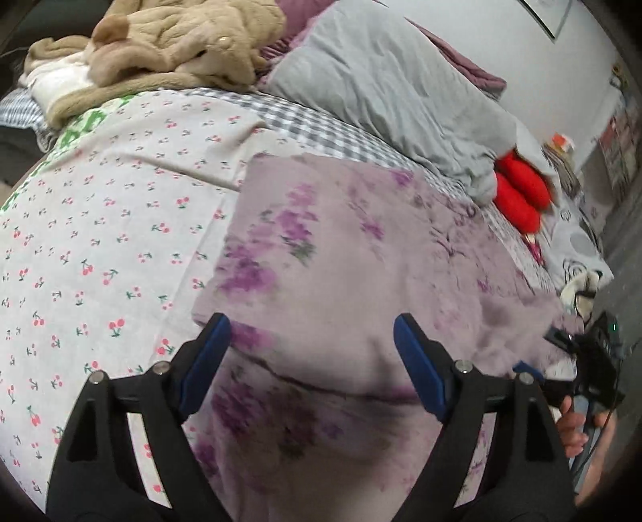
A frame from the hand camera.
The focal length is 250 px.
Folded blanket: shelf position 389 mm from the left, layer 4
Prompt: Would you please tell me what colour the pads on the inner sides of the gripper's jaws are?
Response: The pads on the gripper's jaws are blue.

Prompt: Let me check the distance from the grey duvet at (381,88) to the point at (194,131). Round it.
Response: roughly 44 centimeters

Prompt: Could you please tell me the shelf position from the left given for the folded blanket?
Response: The shelf position given is 389 mm from the left.

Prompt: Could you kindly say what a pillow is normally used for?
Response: Resting the head on

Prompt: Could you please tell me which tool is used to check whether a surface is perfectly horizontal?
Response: A spirit level

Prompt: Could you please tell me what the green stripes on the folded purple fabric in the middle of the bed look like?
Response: The folded purple fabric actually has a floral pattern rather than green stripes.

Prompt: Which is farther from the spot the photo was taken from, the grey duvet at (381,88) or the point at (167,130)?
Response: The more distant is the grey duvet at (381,88).

